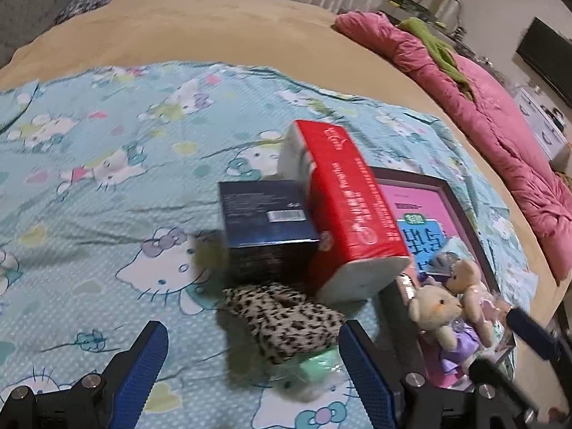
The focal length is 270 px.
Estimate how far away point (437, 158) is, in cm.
46.5
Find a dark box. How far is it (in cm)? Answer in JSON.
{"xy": [267, 225], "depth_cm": 21.6}
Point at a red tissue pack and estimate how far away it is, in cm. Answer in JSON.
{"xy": [347, 206], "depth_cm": 21.2}
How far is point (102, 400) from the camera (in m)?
0.06
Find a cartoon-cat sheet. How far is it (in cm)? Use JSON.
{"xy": [79, 206], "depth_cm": 24.7}
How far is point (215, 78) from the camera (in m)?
0.41
